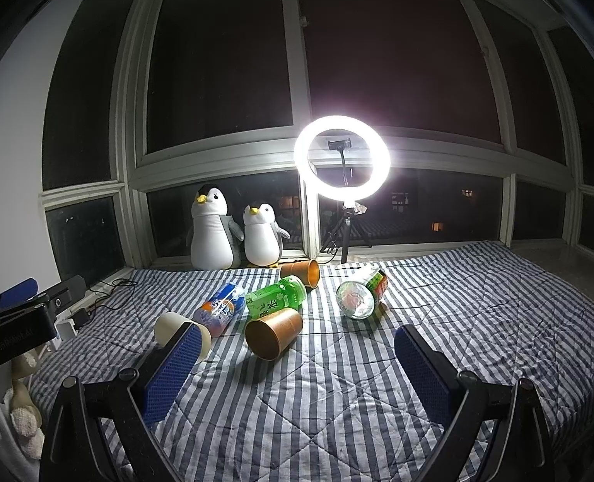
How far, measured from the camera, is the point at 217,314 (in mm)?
403

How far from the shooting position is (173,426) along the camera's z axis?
206 millimetres

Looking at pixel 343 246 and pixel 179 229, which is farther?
pixel 179 229

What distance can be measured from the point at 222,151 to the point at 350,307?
0.63 m

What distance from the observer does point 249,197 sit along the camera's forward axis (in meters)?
0.83

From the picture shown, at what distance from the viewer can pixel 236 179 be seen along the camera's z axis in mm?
815

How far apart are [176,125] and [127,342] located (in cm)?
75.7

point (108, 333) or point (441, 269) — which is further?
point (441, 269)

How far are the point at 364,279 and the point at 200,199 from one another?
1.799 ft

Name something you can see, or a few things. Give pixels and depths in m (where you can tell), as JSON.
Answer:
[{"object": "cream cup", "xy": [172, 329]}, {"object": "lit ring light", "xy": [342, 159]}, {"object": "blue can", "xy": [221, 308], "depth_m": 0.422}, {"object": "clear bottle", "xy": [360, 296]}, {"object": "green bottle", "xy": [277, 300], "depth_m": 0.464}, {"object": "brown cup", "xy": [273, 333], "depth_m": 0.329}]

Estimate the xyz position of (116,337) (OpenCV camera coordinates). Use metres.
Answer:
(-0.405, 0.207, 0.386)

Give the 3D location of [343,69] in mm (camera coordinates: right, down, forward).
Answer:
(163, -613, 677)

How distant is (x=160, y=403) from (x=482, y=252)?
0.86 metres

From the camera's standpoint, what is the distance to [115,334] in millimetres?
394

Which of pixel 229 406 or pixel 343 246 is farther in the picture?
pixel 343 246

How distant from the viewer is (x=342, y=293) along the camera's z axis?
0.45m

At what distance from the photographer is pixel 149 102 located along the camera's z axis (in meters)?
0.72

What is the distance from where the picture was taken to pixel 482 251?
2.017 feet
